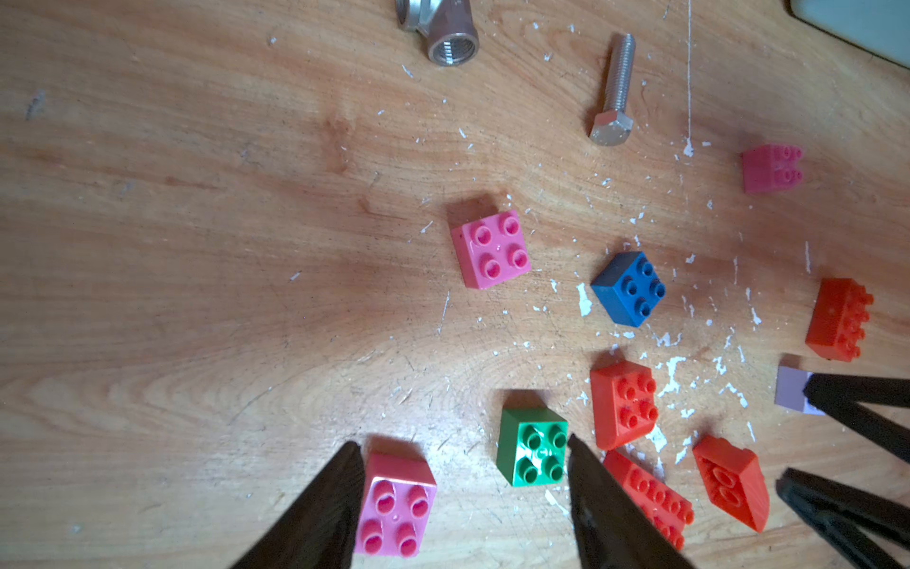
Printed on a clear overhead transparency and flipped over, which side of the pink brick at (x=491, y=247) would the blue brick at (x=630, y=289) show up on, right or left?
Left
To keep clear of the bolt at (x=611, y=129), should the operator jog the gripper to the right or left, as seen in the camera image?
Left
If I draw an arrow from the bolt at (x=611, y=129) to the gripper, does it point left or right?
Left
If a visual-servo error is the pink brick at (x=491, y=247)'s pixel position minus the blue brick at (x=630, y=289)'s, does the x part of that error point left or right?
Left
